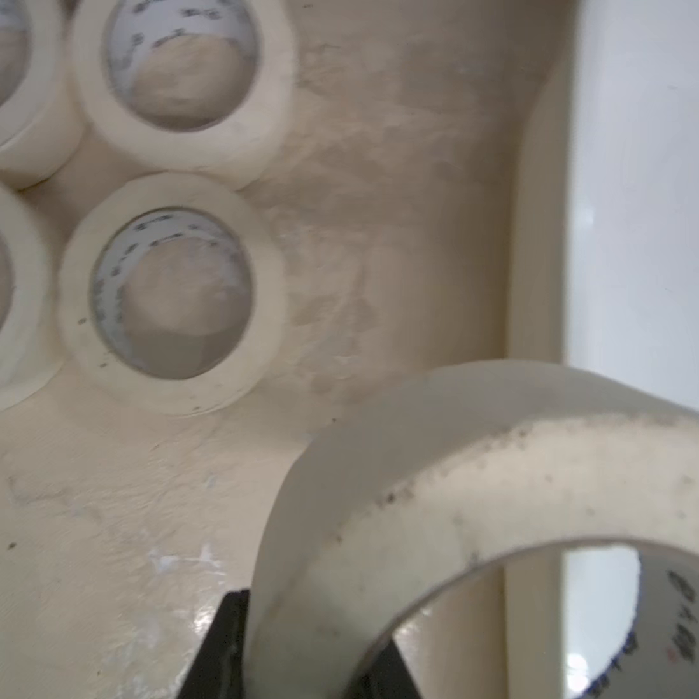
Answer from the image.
how wide the removed roll seen at (165, 208) is?
about 11.0 cm
For this image, determine the depth of the removed roll seen at (165, 208).
about 21.5 cm
